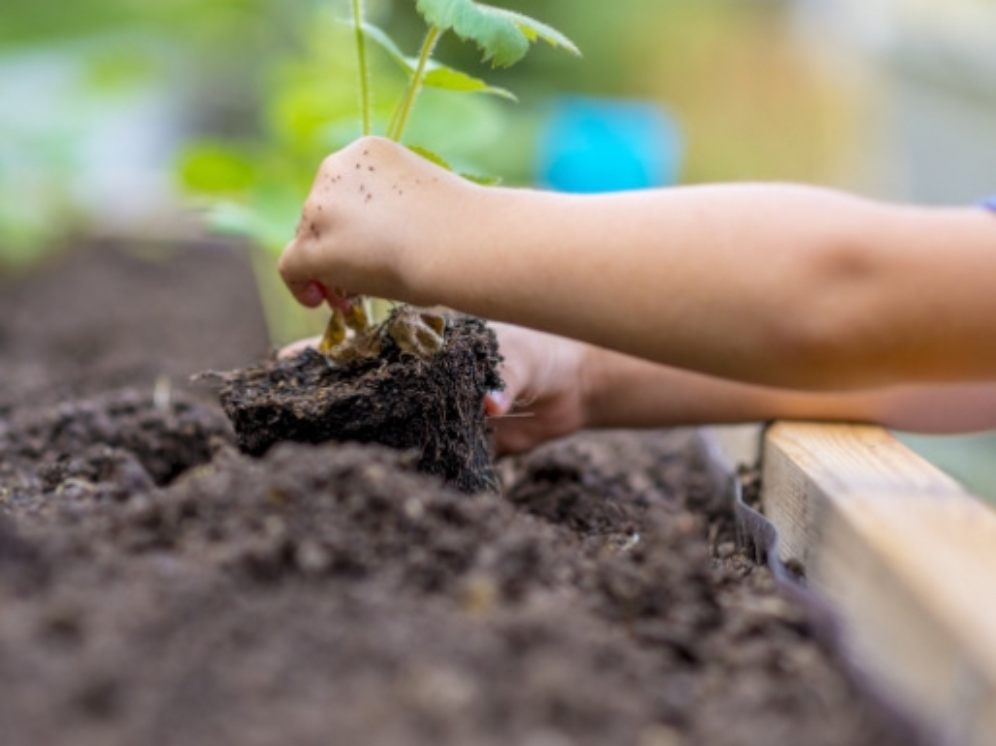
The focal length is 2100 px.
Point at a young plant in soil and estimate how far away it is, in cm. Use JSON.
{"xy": [413, 345], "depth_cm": 66.5}
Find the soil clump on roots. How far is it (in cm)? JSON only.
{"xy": [380, 404], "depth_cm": 65.7}
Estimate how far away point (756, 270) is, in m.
0.598
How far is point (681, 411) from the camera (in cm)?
75.6
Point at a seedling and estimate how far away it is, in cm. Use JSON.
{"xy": [440, 16], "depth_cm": 61.1}
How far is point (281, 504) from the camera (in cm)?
59.3
